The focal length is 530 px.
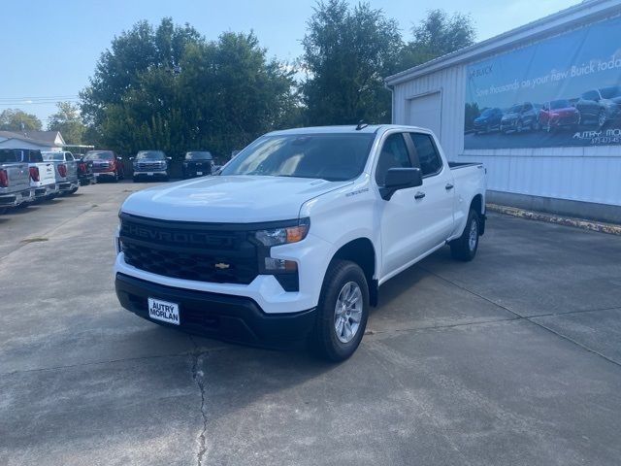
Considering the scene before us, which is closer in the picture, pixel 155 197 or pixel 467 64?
pixel 155 197

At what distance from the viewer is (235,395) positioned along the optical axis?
153 inches

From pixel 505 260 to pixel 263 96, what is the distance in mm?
30480

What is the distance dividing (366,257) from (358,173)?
78 cm

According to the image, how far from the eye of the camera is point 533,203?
13.0 m

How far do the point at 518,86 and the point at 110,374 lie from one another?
39.8 feet

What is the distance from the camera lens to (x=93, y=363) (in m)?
4.49

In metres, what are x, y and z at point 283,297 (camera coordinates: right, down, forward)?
(-0.19, 0.46, 3.72)

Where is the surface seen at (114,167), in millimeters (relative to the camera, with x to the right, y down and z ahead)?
(-11353, -3803, 30531)

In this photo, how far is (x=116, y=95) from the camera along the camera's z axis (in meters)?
48.6

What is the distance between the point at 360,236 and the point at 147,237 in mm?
1729

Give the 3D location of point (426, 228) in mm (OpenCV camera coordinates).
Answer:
(1324, -50, 6004)

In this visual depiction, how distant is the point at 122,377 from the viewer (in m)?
4.20

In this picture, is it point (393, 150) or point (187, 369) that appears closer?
point (187, 369)

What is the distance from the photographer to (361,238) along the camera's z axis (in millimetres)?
4504

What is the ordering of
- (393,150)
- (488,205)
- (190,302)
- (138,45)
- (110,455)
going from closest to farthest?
1. (110,455)
2. (190,302)
3. (393,150)
4. (488,205)
5. (138,45)

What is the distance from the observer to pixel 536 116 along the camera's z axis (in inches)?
493

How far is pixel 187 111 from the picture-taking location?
120ft

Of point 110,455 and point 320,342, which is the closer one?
point 110,455

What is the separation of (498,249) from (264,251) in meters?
6.25

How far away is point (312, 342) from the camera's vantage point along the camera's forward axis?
4.12 m

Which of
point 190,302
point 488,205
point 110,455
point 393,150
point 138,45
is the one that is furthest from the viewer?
point 138,45

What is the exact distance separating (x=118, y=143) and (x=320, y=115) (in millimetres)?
15431
